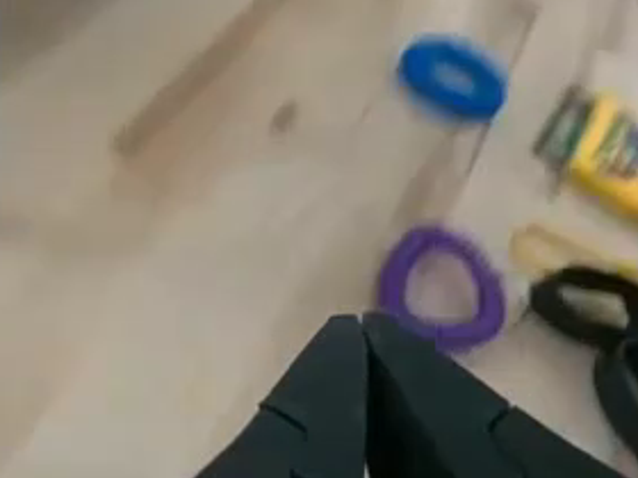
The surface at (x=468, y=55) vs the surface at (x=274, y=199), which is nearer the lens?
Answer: surface at (x=274, y=199)
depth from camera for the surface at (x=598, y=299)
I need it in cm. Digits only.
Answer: 31.4
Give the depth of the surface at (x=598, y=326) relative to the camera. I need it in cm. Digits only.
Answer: 29.3
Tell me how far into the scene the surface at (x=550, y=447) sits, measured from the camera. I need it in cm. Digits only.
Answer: 6.8
